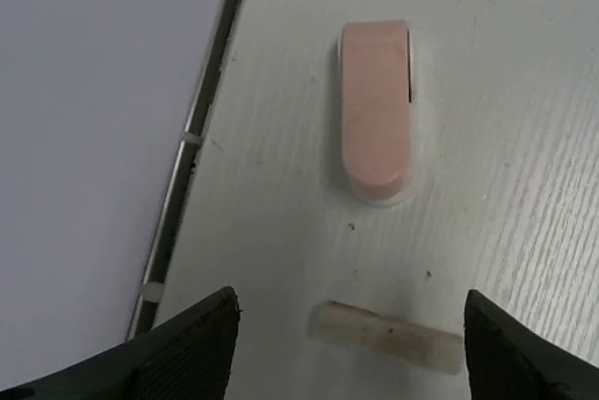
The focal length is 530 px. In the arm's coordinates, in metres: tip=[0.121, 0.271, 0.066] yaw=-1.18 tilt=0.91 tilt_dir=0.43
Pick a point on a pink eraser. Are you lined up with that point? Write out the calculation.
Pink eraser: at (375, 48)
Where the gripper would land, going straight down: (363, 289)
Gap right in the picture ≈ 0.006 m
Gap up in the picture ≈ 0.082 m
Picture right, in the arm's axes = (cos(yaw), sin(yaw)) = (cos(-1.18), sin(-1.18)) = (0.381, -0.925)
Picture up, in the arm's axes = (-sin(yaw), cos(yaw)) = (0.925, 0.381)
Move = gap right * picture right + gap up * picture up = 0.006 * (0.381, -0.925) + 0.082 * (0.925, 0.381) = (0.078, 0.026) m
New position = tip + move = (0.121, 0.271) + (0.078, 0.026) = (0.199, 0.297) m
Distance to move = sqrt(0.078^2 + 0.026^2) = 0.082 m
Lined up (within 0.02 m)? 0.082 >= 0.02, so no
